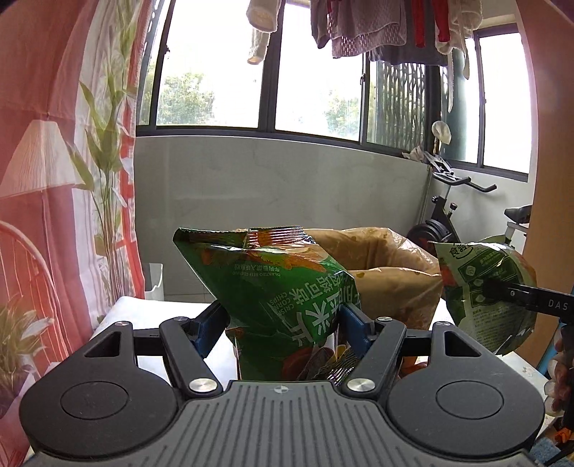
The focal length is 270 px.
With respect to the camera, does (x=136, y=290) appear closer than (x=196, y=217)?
Yes

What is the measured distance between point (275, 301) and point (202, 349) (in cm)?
3.8

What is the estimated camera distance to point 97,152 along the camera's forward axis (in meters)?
0.504

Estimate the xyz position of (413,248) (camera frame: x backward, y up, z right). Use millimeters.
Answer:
(-422, -9, 225)

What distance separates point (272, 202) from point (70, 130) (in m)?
1.327

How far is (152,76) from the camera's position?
130.0 cm

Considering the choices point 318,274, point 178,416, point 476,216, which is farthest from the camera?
point 476,216

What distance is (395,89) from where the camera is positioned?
1.892m

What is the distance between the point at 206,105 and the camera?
147.8cm

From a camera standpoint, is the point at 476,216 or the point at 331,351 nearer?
the point at 331,351

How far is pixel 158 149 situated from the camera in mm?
1347

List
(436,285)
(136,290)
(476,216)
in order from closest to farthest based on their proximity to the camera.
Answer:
(436,285) < (136,290) < (476,216)

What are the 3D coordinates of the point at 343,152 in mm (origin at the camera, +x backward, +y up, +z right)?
(-1682, 605, 407)

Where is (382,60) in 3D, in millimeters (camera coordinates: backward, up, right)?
(-1270, 1113, 611)

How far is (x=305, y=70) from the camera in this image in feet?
5.178

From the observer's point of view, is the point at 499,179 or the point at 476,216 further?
the point at 476,216

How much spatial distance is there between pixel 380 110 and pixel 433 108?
0.570m

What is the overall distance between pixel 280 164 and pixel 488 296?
1.491 meters

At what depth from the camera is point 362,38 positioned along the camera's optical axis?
1113 mm

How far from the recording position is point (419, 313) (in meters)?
0.343

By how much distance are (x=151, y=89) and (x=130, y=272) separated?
1.242 m

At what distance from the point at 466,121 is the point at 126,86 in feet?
7.502

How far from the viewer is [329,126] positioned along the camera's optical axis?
5.772 ft
